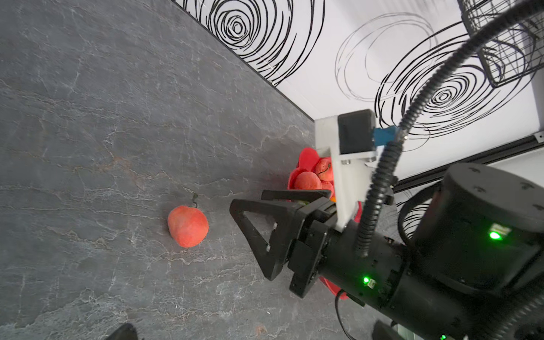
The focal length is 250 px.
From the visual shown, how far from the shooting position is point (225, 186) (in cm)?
35.9

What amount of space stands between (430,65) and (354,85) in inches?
6.10

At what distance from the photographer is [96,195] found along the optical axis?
23.4 cm

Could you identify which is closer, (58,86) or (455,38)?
(58,86)

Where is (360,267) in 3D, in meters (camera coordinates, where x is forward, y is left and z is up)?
(0.201, -0.070, -0.074)

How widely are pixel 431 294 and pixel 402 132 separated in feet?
0.372

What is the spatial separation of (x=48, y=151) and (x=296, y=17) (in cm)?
44.9

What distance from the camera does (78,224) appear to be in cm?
21.5

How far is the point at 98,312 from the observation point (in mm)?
202

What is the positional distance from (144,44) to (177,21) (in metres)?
0.089

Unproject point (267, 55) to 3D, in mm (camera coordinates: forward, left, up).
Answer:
(550, 12, 224)

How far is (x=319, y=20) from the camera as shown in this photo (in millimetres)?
504

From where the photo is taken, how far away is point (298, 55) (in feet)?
1.827

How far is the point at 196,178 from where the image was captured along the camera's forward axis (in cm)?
32.7

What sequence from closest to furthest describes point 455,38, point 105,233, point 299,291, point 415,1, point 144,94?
point 299,291, point 105,233, point 144,94, point 415,1, point 455,38

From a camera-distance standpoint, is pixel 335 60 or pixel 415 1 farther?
pixel 335 60

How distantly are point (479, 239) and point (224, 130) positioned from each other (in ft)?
1.085

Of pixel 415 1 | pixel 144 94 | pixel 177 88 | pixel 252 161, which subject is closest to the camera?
pixel 144 94

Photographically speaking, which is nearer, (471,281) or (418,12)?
(471,281)

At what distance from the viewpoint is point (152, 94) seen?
12.74 inches

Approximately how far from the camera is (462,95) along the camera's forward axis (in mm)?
649

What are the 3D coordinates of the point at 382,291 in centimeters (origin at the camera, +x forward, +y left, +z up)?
(19.4, -8.5, -8.9)

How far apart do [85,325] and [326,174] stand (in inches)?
15.91
